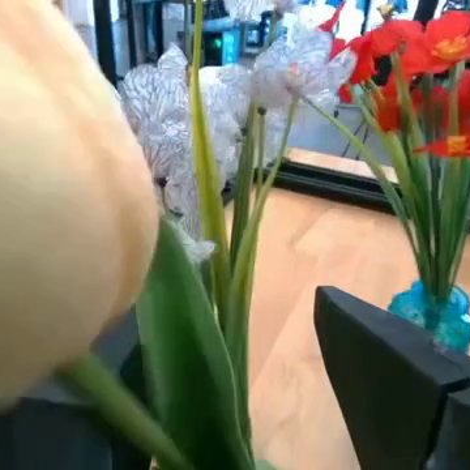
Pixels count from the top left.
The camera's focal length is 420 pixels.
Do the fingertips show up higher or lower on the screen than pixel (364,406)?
In the shot, the fingertips appear higher than pixel (364,406).
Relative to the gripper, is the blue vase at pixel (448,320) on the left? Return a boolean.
False
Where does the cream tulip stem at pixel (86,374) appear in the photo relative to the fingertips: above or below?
The cream tulip stem at pixel (86,374) appears below the fingertips in the photo.
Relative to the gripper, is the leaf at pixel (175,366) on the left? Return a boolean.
True
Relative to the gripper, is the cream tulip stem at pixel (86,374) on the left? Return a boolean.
True
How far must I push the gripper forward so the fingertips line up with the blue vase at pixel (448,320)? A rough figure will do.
That'd be 13 centimeters.
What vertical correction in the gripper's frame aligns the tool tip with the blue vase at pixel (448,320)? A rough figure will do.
It's 8 centimeters down in the gripper's frame.
